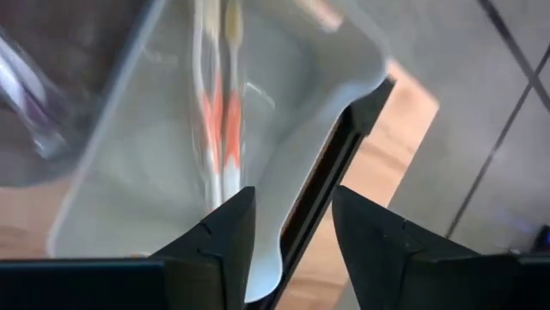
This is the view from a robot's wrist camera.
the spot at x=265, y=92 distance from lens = 23 centimeters
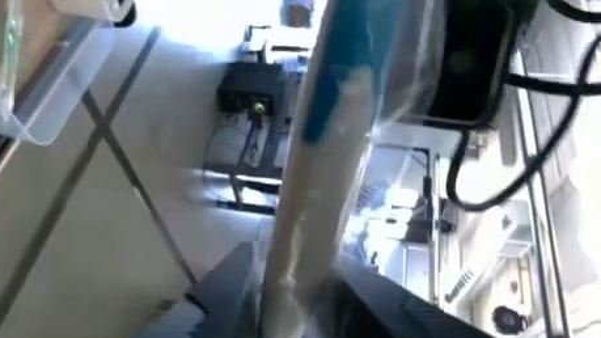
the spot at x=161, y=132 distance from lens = 263 centimeters
